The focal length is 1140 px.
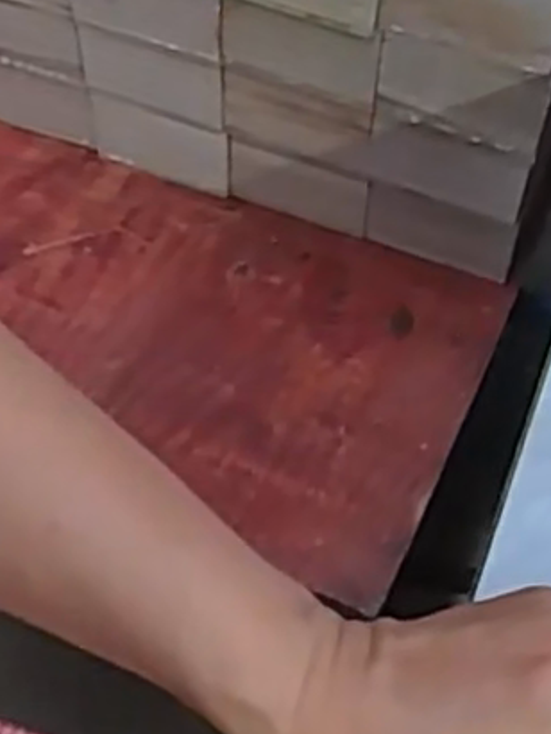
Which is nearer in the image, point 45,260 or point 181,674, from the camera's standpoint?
point 181,674

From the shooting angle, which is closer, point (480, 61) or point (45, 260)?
point (480, 61)

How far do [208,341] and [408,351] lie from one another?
0.422 feet

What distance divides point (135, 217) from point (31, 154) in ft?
0.328

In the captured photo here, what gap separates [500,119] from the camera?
639 millimetres

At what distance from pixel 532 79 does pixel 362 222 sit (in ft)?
0.647

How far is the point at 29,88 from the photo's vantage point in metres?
0.797

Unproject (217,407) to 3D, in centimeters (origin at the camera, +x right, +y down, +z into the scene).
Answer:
(-3.5, 2.4, 70.7)

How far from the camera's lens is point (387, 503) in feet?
2.193

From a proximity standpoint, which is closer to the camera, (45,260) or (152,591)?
(152,591)

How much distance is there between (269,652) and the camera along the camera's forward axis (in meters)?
0.328

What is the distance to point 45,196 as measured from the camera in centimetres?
80.3

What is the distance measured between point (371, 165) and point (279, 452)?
193 mm

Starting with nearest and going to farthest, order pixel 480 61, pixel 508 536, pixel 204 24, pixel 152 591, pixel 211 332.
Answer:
pixel 152 591
pixel 508 536
pixel 480 61
pixel 204 24
pixel 211 332

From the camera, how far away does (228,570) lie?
33.8 centimetres

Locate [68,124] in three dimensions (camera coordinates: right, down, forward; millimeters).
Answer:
(-148, -174, 812)

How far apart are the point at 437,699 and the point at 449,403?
1.343 feet

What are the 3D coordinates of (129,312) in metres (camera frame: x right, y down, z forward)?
(-0.095, -0.036, 0.751)

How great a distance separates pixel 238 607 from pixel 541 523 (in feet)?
0.410

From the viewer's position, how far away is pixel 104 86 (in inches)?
30.08

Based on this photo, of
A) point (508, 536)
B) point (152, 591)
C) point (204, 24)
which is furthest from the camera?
point (204, 24)

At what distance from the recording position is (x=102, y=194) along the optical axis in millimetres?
807

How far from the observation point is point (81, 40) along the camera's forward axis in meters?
0.736
